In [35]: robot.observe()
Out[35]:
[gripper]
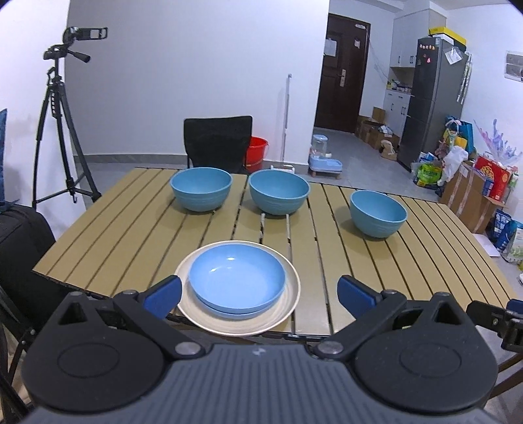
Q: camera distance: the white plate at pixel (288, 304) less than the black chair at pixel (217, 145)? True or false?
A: True
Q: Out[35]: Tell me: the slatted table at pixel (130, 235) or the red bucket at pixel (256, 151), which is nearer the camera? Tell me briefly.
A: The slatted table, it seems.
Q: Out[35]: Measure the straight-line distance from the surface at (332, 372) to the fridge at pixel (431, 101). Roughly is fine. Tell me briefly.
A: 3.04 m
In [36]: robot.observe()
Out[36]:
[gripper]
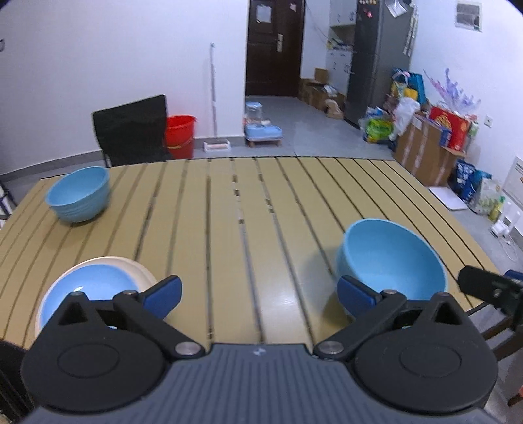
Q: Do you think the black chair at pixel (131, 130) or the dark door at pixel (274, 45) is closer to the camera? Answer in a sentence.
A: The black chair is closer.
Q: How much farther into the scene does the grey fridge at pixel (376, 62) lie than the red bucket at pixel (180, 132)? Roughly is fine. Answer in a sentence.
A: The gap is 0.51 m.
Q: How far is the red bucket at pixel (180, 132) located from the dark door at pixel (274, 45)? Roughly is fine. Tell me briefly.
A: Straight line: 2.88 m.
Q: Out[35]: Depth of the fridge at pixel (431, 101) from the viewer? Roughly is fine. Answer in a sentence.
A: The fridge at pixel (431, 101) sits about 2.01 m away.
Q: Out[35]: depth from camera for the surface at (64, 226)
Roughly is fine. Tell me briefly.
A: 0.94 m from the camera.
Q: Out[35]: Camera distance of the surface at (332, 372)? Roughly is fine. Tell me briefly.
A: Maybe 0.05 m.
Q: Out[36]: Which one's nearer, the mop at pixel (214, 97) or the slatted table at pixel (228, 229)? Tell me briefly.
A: The slatted table.
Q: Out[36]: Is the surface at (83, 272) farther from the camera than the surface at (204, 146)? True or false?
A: False
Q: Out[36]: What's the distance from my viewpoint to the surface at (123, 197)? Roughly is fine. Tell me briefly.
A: Close to 0.47 m.
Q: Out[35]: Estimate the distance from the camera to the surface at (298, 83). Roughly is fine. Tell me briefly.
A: 1.67 m or so.
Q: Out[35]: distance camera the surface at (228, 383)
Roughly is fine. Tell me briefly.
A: 0.05 m from the camera.
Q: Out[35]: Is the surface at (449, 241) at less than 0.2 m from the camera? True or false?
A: False
